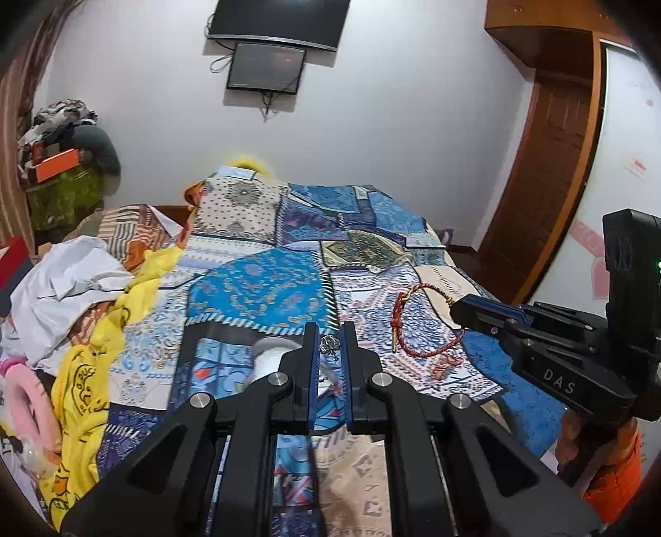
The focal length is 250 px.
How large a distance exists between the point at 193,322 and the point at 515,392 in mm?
426

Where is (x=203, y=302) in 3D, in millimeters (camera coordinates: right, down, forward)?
(-178, 50, 321)

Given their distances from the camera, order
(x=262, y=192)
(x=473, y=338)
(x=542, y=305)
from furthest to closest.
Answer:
(x=262, y=192)
(x=473, y=338)
(x=542, y=305)

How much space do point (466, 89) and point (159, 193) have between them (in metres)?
2.252

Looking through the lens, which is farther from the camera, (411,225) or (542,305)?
(411,225)

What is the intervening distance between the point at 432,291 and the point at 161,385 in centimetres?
46.0

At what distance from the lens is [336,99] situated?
4.184 ft

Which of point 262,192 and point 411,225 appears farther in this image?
point 411,225

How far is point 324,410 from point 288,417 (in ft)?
0.698

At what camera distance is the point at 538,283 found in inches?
41.24

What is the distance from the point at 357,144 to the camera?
1.475 metres

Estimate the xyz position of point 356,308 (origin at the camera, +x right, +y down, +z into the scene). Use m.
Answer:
(0.039, 0.067, 0.398)

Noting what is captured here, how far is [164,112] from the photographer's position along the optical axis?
1035mm

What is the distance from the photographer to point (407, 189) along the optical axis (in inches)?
68.77

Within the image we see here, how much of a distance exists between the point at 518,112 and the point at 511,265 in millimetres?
1389

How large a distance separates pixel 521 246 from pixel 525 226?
0.167m

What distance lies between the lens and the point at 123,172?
1130 mm

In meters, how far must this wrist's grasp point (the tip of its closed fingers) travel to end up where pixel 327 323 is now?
0.244

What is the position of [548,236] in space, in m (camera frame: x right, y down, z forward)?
(1.601, -0.217, 1.358)

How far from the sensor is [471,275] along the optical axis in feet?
6.425

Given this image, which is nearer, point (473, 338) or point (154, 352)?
point (154, 352)

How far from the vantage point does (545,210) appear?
4.541 ft

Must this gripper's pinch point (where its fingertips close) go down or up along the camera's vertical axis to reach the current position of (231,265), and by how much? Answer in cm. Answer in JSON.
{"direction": "up", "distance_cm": 3.6}

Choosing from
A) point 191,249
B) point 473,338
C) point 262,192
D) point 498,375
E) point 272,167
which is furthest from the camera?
point 272,167

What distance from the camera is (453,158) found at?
5.451 ft

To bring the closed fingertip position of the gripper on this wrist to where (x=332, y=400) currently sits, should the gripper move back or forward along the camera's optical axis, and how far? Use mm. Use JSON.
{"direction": "forward", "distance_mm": 125}

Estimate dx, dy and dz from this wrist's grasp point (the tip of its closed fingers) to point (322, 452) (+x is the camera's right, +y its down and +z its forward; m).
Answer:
(-0.009, 0.144, 0.066)
